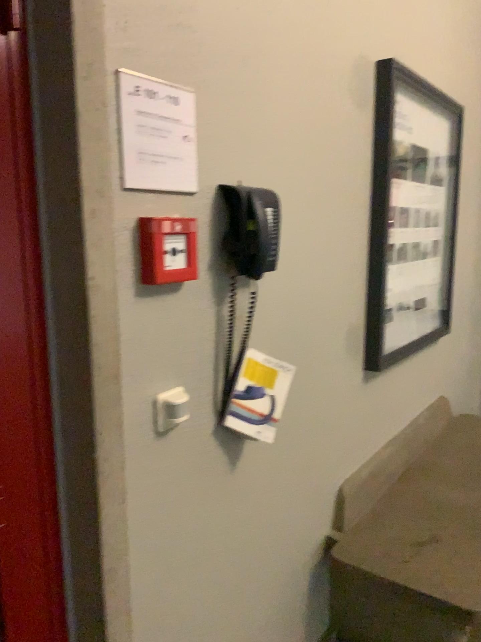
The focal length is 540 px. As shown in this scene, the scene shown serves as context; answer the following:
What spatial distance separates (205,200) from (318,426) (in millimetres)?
894

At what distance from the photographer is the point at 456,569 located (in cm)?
170

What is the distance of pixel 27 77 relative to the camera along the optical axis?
88 cm

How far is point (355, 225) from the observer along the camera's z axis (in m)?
1.84

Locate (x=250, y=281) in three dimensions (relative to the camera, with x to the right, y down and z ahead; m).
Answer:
(0.03, -0.08, 1.32)

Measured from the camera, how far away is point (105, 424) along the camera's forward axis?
99 centimetres

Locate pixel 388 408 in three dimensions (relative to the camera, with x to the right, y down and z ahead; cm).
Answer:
(63, 40, 226)

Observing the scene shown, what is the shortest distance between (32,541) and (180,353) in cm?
46

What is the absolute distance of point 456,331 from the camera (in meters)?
3.04

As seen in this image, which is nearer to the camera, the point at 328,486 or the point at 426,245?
the point at 328,486

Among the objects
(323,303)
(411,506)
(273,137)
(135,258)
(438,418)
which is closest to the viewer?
(135,258)

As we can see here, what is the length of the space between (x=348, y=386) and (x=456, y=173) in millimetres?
1439

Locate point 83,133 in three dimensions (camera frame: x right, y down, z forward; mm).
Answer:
(-266, -307, 909)

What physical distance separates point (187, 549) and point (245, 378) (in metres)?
0.42

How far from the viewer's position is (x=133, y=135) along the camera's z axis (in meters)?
1.02

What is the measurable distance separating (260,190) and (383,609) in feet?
4.98

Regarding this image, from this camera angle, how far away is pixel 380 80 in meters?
1.85

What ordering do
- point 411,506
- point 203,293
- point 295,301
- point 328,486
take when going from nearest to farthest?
point 203,293, point 295,301, point 328,486, point 411,506

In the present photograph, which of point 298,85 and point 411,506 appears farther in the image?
point 411,506

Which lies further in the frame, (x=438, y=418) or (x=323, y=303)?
(x=438, y=418)

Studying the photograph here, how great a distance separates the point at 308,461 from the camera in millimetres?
1711

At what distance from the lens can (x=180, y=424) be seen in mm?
1190

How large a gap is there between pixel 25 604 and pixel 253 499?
2.13 ft
